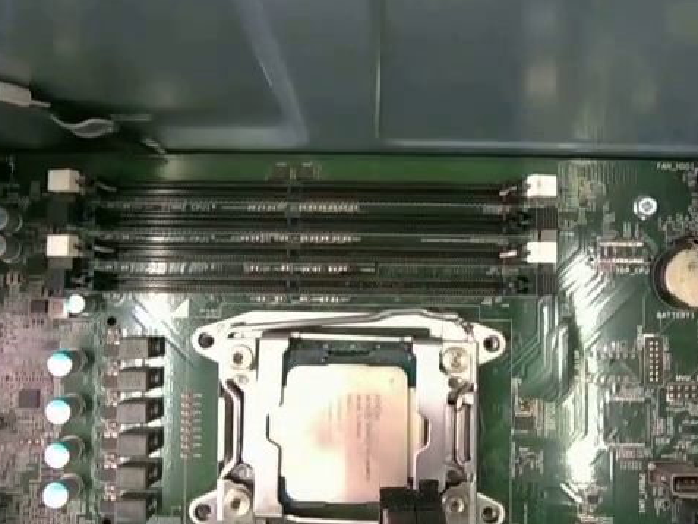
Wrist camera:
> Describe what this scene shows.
The photo looks down at a green computer motherboard with a processor held in a metal frame near the bottom. Above the processor is a row of long dark memory slots with white clips at some of their ends. A smooth grey-blue panel fills the top of the view, and a round battery sits at the right edge.
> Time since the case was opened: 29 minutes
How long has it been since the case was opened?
It has been 29 minutes since the case was opened.
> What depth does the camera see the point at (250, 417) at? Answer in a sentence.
The camera is separated from the point at (250, 417) by 185 mm.
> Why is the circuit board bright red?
The circuit board is green, not red.
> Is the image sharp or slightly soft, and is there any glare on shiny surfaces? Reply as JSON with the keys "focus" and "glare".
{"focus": "slightly soft", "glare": true}
